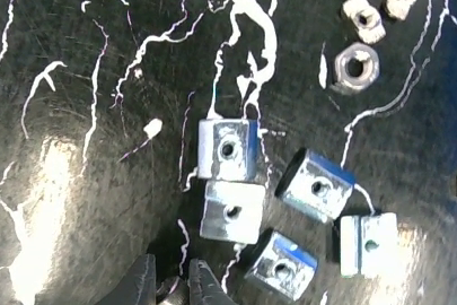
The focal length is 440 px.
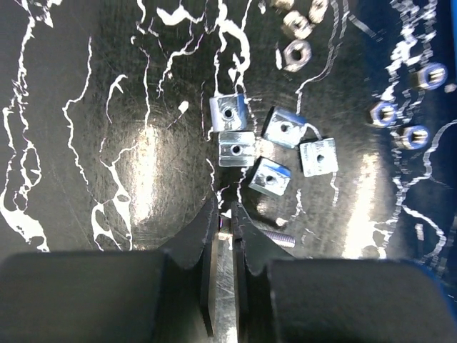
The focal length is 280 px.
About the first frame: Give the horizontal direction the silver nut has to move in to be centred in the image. left
